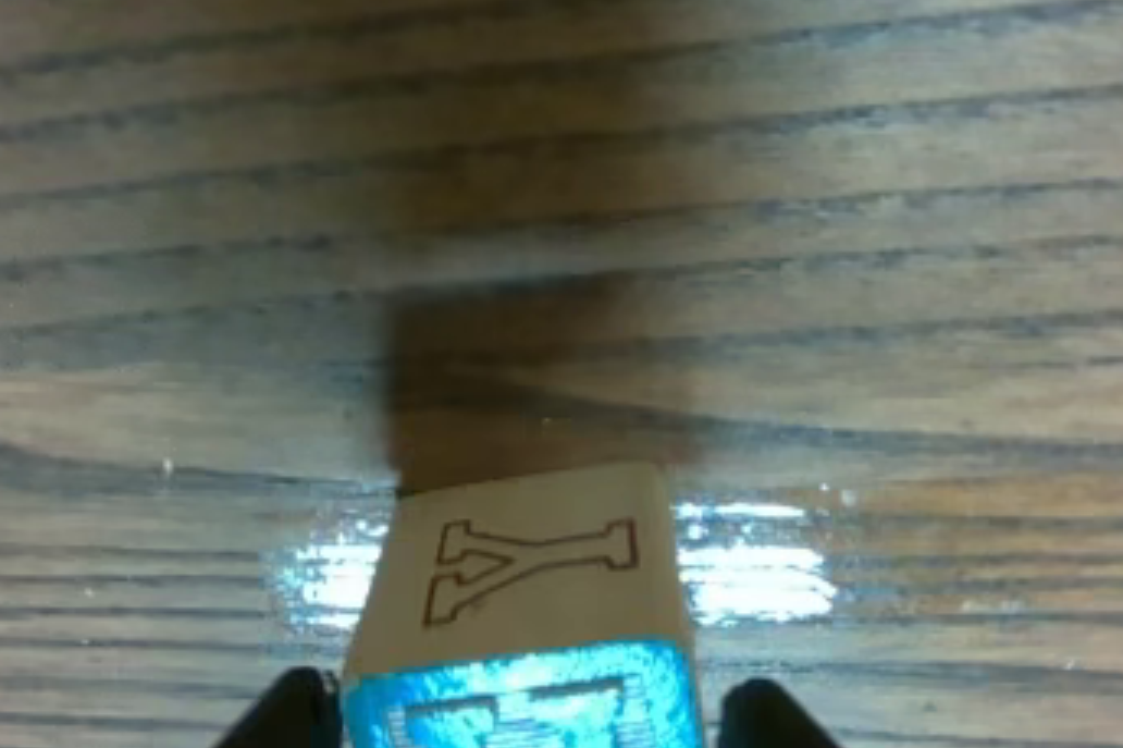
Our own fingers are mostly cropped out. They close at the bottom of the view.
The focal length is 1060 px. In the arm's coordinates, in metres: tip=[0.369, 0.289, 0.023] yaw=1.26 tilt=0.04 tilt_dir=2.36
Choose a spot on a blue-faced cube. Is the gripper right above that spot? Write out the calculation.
Blue-faced cube: pixel (523, 716)
Where the gripper would land: (559, 731)
Error right in the image ~ -0.003 m
Error up in the image ~ 0.006 m
Image right, in the arm's axes = (cos(yaw), sin(yaw)) = (cos(1.26), sin(1.26)) = (0.306, 0.952)
Image up, in the arm's axes = (-sin(yaw), cos(yaw)) = (-0.952, 0.306)
Move = error right * image right + error up * image up = -0.003 * (0.306, 0.952) + 0.006 * (-0.952, 0.306) = (-0.007, -0.001) m
Goal = tip + move = (0.369, 0.289) + (-0.007, -0.001) = (0.362, 0.288) m
Length of the move = sqrt((-0.007)**2 + (-0.001)**2) = 0.007 m
Lined up (within 0.02 m)? 0.007 < 0.02, so yes
